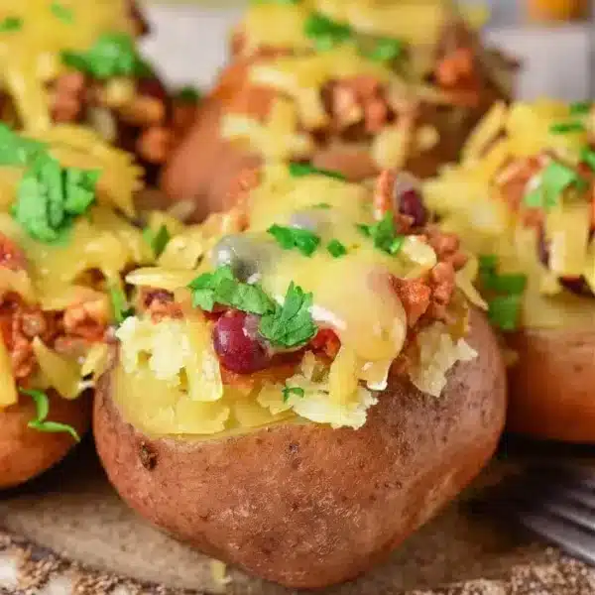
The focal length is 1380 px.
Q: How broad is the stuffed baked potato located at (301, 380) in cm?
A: 6.8 cm.
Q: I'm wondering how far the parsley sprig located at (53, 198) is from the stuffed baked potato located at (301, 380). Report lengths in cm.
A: 6.4 cm.
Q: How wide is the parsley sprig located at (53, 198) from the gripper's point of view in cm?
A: 1.5 cm.
